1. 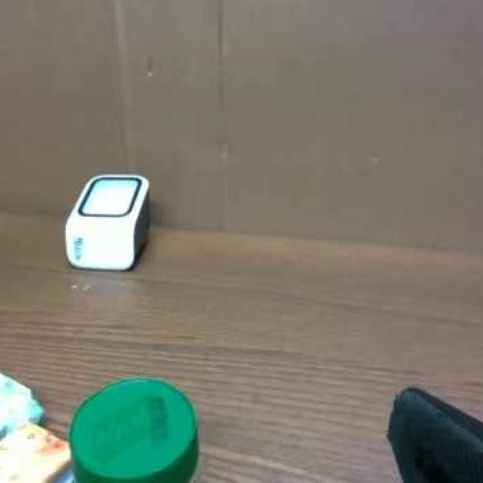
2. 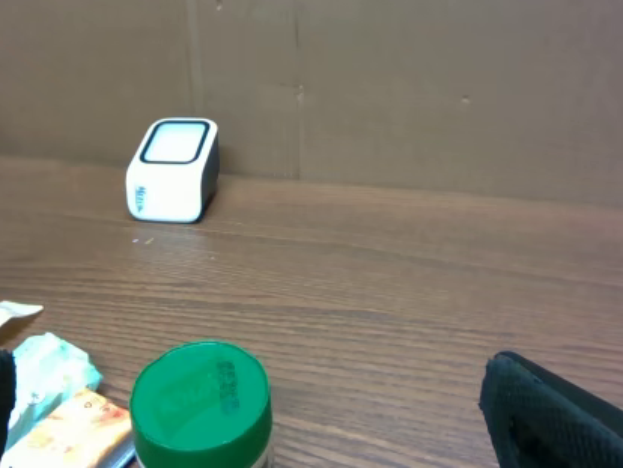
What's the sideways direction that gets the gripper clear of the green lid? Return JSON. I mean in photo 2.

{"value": "right"}

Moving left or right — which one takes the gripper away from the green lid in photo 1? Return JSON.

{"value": "right"}

